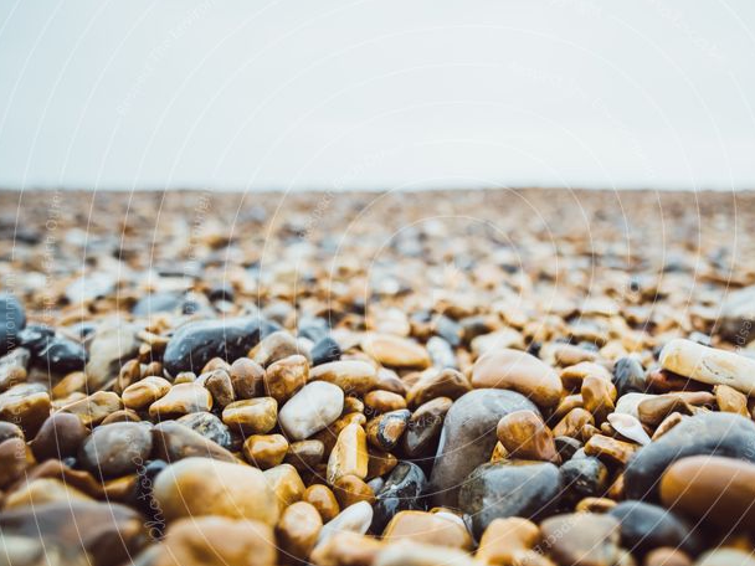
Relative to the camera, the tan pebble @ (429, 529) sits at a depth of 223 millimeters.
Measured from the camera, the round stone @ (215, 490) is 214 millimeters away.
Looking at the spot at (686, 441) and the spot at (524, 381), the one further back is the spot at (524, 381).
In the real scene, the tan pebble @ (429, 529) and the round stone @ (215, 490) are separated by 78 millimeters, point to point.
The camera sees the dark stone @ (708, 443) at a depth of 217 millimeters.
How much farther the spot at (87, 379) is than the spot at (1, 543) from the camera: 104 millimeters.
